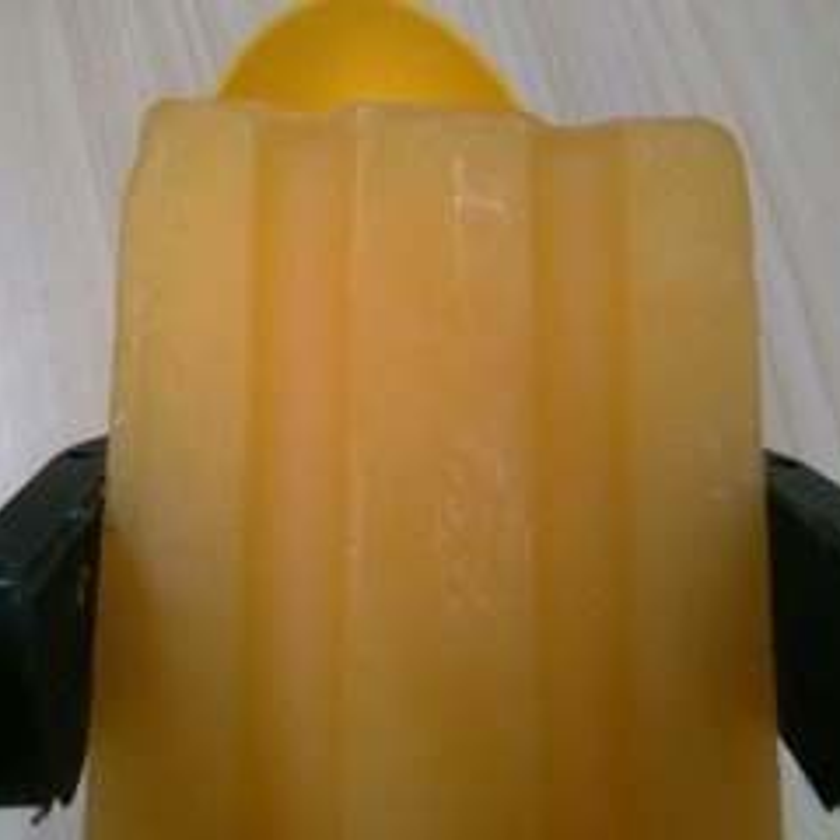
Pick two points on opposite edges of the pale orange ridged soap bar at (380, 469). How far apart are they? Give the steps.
Real span ≈ 6.6 cm
Opposite edges: (106, 469), (764, 469)
Apparent span = 764 − 106 = 658 px
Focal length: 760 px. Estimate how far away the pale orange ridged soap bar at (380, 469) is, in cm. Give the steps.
Distance = focal length × real span / apparent span = 760 × 6.6 / 658 = 7.6 cm
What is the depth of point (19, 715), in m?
0.07
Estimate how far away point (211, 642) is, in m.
0.07
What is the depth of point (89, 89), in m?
0.20
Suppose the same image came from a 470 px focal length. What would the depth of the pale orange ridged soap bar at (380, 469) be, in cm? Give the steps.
Distance = focal length × real span / apparent span = 470 × 6.6 / 658 = 4.7 cm
